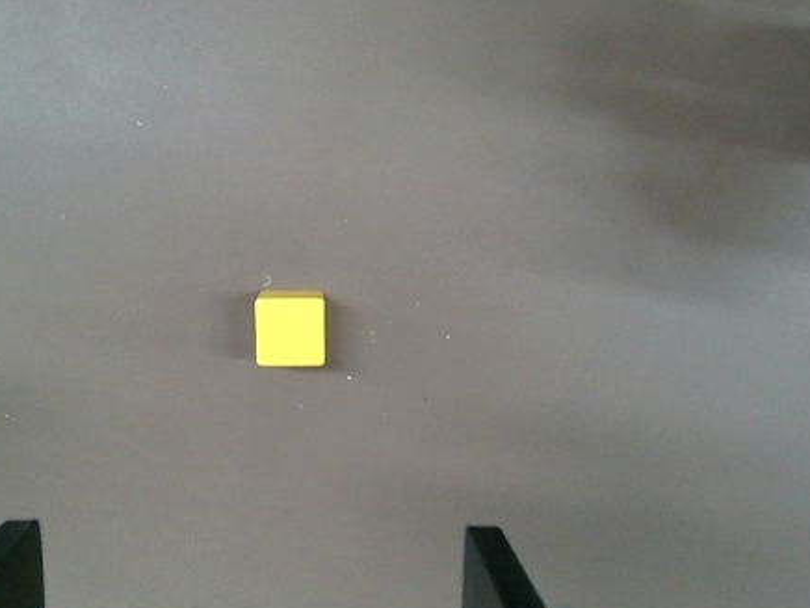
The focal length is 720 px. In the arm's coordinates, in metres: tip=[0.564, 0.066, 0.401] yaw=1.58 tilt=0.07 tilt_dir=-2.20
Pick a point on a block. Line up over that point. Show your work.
Block: at (290, 330)
Going straight down, the gripper lands at: (315, 328)
Gap right in the image ~ -0.018 m
Gap up in the image ~ -0.001 m
Image right, in the arm's axes = (cos(yaw), sin(yaw)) = (cos(1.58), sin(1.58)) = (-0.009, 1.000)
Image up, in the arm's axes = (-sin(yaw), cos(yaw)) = (-1.000, -0.009)
Move = gap right * image right + gap up * image up = -0.018 * (-0.009, 1.000) + (-0.001) * (-1.000, -0.009) = (0.001, -0.018) m
New position = tip + move = (0.564, 0.066) + (0.001, -0.018) = (0.565, 0.048) m
Distance to move = sqrt(0.001**2 + (-0.018)**2) = 0.018 m
Already lined up (within 0.02 m)? 0.018 < 0.02, so yes
